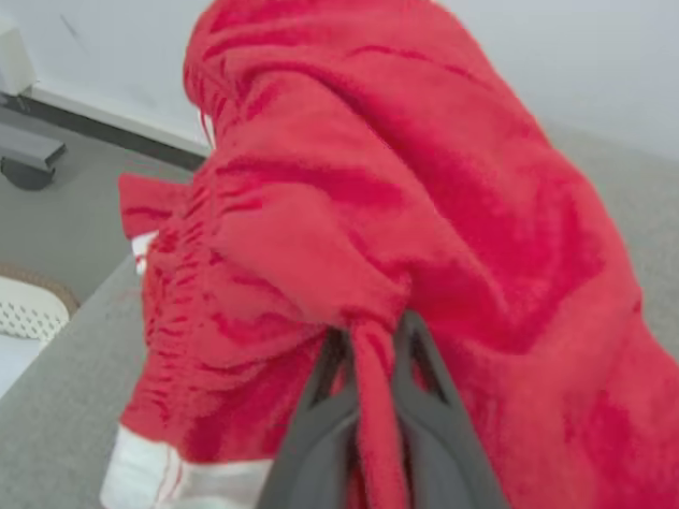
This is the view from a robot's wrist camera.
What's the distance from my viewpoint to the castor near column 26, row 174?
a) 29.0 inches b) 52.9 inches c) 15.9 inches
a)
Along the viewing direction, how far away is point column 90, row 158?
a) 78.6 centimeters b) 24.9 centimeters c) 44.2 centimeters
a)
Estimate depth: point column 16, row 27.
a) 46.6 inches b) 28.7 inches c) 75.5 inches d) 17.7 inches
b)
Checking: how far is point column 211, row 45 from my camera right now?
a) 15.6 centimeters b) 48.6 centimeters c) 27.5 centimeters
a)
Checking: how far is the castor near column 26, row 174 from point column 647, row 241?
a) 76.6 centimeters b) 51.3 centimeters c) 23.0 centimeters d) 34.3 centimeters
a)
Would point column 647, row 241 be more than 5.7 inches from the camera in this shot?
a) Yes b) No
a)
